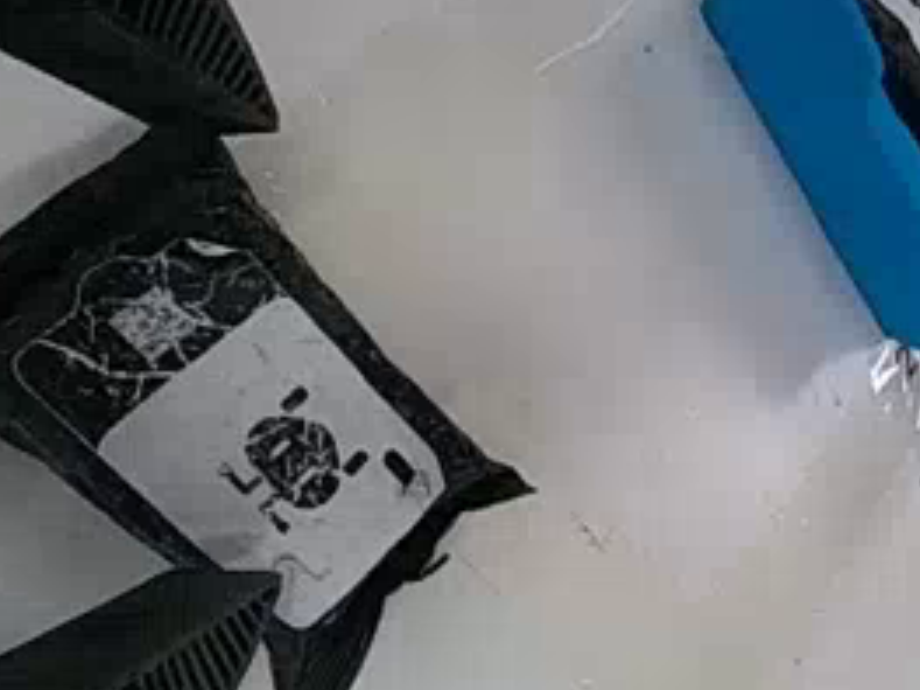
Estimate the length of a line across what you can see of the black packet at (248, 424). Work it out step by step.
True size ≈ 12.6 cm
Edges: (24, 222), (417, 576)
Size in the image = √((417 - 24)² + (576 - 222)²) = 529 px
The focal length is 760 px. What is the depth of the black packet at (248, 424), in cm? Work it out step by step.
Depth = focal length · true size / size in the image = 760 · 12.6 / 529 = 18.1 cm
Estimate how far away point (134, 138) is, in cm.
19.6
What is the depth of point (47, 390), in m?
0.16
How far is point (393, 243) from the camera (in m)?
0.23
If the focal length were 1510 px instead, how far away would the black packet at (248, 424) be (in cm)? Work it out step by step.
Depth = focal length · true size / size in the image = 1510 · 12.6 / 529 = 36.0 cm
